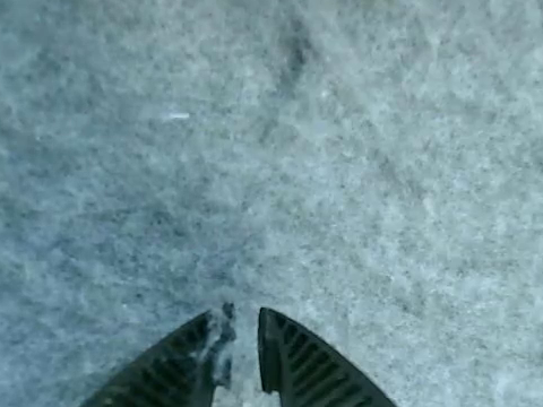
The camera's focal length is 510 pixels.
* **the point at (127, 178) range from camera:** 129mm
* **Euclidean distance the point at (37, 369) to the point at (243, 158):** 71mm
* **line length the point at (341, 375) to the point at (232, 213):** 52mm
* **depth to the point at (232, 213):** 132mm
